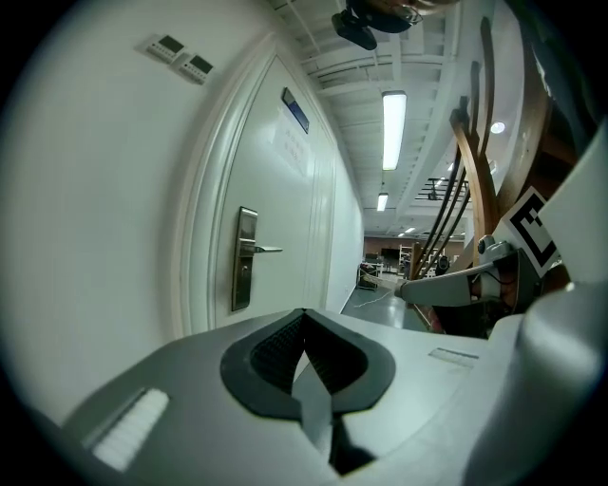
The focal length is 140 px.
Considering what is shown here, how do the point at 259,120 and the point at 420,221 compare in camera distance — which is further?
the point at 420,221

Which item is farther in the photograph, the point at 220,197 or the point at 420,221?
the point at 420,221

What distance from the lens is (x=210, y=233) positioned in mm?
323

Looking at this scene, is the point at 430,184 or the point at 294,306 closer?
the point at 294,306

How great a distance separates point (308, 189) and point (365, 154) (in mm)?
1740

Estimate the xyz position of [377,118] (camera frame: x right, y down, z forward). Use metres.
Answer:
(0.808, -1.376, 1.209)

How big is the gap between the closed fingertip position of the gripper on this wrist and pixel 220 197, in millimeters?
372

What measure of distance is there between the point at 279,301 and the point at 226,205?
18.46 inches

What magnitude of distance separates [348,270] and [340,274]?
1.767 ft

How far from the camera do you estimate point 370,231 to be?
428.4cm

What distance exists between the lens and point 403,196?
9.631 ft

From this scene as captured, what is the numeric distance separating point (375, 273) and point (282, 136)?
3.72 meters

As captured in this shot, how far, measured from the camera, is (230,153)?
13.59 inches

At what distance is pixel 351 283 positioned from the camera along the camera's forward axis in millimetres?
2813

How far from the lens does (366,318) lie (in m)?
1.98

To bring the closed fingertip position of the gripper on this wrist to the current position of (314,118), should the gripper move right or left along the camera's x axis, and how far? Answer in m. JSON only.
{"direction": "right", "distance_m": 0.060}

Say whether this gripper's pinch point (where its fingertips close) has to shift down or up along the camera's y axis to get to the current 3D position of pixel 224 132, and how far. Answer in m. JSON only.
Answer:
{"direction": "up", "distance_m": 0.350}

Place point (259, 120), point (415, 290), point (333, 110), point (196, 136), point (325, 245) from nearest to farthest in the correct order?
point (415, 290) → point (196, 136) → point (259, 120) → point (325, 245) → point (333, 110)

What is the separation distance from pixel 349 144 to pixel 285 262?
1955mm

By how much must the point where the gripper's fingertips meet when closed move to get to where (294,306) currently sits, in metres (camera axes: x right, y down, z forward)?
(-0.069, 0.302, 0.632)

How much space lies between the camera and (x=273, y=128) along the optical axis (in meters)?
0.49

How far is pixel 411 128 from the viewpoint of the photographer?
1205mm

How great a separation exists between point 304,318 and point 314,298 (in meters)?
0.98

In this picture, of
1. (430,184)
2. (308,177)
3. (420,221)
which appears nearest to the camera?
(308,177)

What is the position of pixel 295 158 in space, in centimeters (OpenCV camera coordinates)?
(-4.6, -41.1, 65.9)

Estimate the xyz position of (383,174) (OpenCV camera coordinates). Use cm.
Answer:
(145.9, -125.5, 235.1)

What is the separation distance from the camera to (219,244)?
0.36 meters
